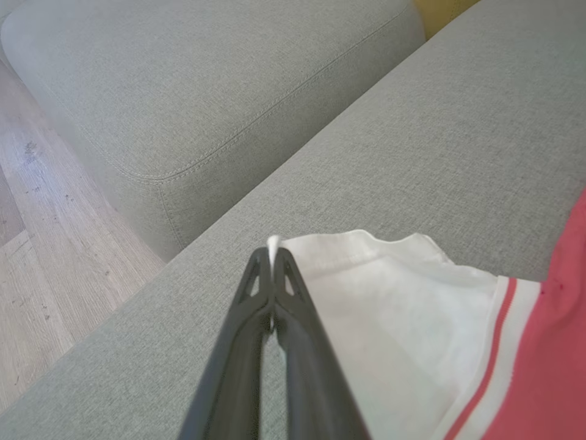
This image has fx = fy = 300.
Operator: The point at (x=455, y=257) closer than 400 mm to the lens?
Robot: Yes.
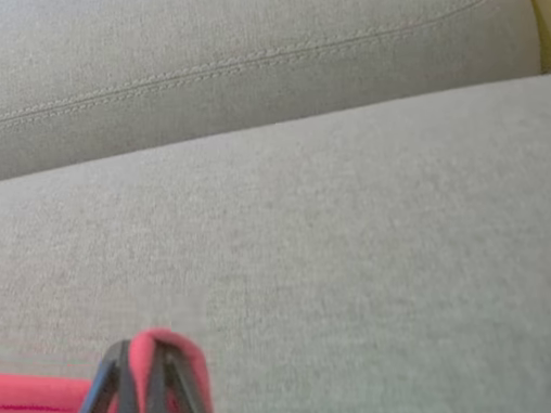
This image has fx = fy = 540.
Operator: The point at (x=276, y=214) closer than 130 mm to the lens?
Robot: No.
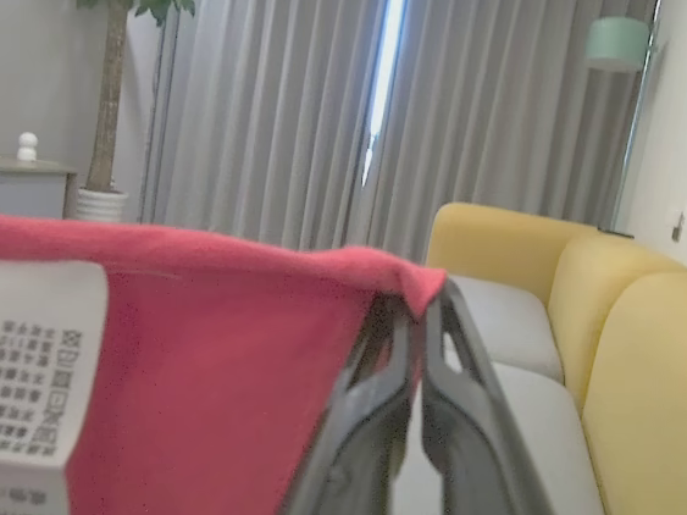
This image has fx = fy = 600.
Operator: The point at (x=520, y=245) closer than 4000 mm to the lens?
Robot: Yes.
